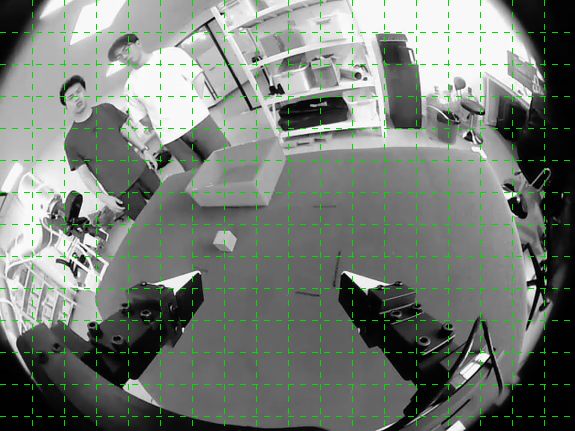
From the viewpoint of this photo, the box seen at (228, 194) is 16 in away.
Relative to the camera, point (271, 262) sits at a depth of 12 in.
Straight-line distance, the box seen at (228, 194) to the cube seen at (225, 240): 4 in.
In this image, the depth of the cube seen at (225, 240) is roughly 14 in.
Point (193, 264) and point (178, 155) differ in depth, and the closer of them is point (193, 264).
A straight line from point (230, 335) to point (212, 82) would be 164 in long.
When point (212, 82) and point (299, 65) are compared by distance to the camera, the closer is point (299, 65).
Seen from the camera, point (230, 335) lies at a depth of 10 in.
